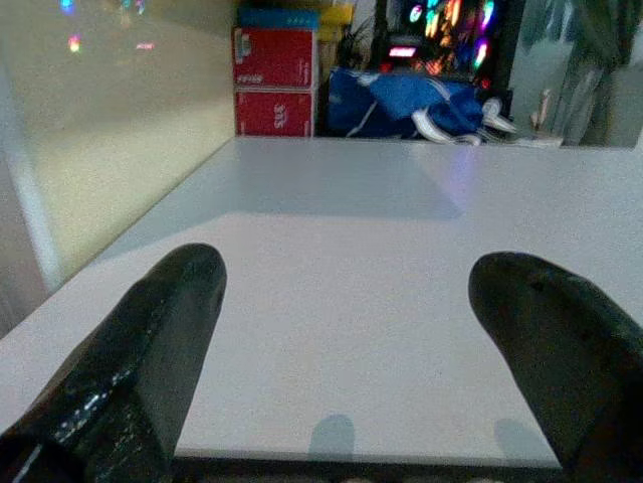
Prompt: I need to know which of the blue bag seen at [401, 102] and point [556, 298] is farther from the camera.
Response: blue bag seen at [401, 102]

